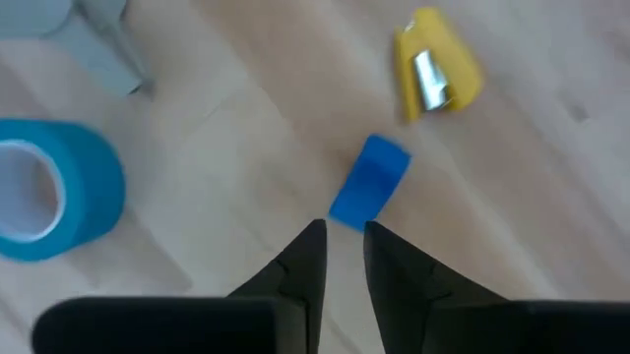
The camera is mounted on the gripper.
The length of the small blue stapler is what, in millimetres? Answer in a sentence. At full length, the small blue stapler measures close to 39 millimeters.
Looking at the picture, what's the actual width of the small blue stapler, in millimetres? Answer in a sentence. The real width of the small blue stapler is roughly 19 millimeters.
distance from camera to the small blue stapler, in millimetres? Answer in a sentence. The depth of the small blue stapler is 125 millimeters.
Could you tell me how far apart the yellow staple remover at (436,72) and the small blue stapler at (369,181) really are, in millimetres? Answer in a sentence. The direct distance between the yellow staple remover and the small blue stapler works out to 48 millimeters.
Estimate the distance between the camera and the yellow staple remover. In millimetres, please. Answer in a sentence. The scene depth at the yellow staple remover is 120 millimeters.
